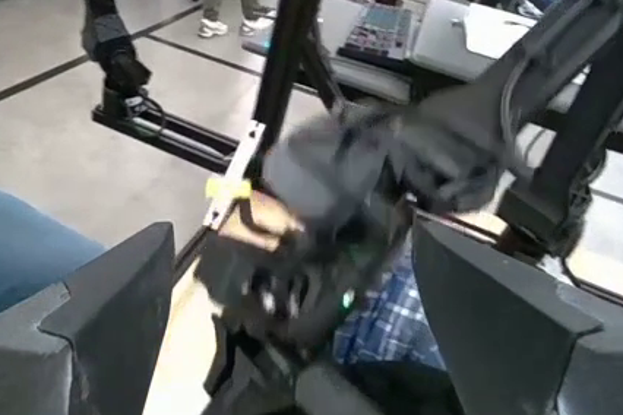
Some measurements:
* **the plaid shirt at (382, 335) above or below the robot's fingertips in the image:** below
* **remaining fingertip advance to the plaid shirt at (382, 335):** 9.6 inches
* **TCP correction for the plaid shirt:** 4.3 inches to the right, 9.2 inches down
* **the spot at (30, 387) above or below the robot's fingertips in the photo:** below
